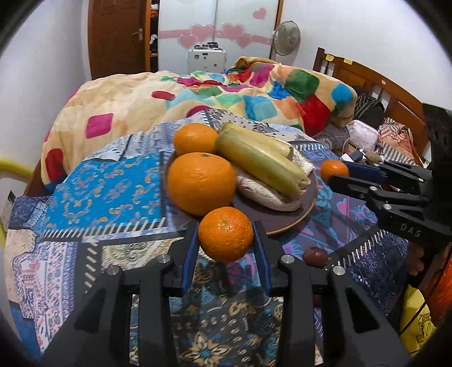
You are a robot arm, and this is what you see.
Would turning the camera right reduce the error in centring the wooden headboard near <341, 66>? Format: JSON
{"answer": "yes"}
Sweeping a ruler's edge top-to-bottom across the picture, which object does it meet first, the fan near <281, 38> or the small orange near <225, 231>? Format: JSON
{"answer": "the fan"}
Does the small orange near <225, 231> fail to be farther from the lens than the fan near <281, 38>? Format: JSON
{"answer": "yes"}
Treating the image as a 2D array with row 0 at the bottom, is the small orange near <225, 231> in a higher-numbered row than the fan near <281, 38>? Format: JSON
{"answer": "no"}
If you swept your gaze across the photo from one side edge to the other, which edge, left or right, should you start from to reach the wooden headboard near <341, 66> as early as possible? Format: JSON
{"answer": "right"}
